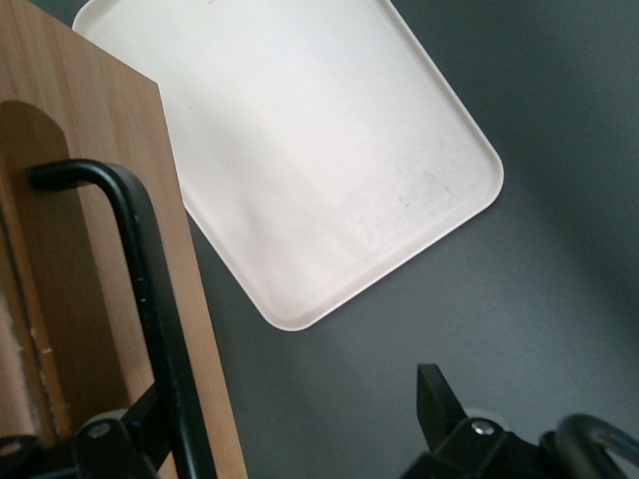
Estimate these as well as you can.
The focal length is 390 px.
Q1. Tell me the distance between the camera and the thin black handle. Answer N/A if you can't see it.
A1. It's 11.2 centimeters away.

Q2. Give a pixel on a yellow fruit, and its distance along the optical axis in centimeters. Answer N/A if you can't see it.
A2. N/A

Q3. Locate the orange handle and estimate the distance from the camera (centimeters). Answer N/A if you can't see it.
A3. N/A

